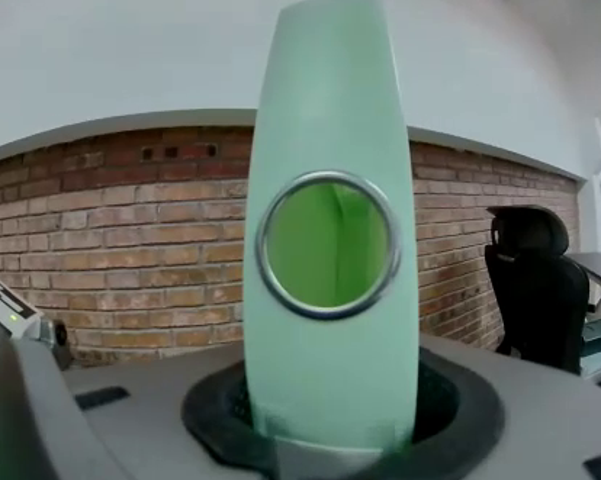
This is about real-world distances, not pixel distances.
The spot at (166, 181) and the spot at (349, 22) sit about 66.0 cm from each other.
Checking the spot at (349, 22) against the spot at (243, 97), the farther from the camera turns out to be the spot at (243, 97).
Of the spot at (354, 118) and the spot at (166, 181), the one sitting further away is the spot at (166, 181).
